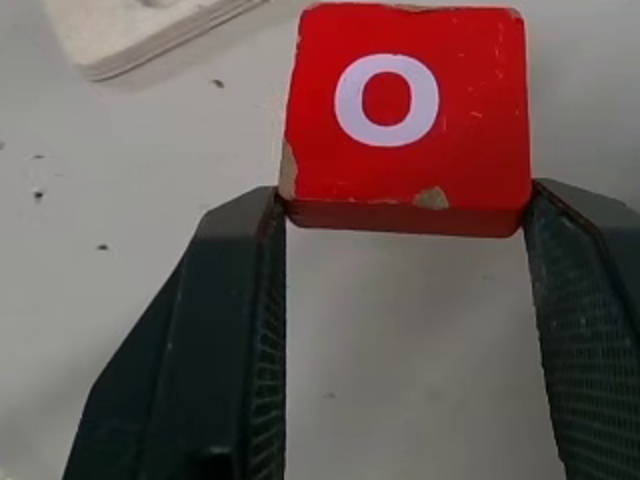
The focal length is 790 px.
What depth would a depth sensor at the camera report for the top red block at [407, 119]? 100 millimetres.
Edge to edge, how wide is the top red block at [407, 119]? 30 millimetres.
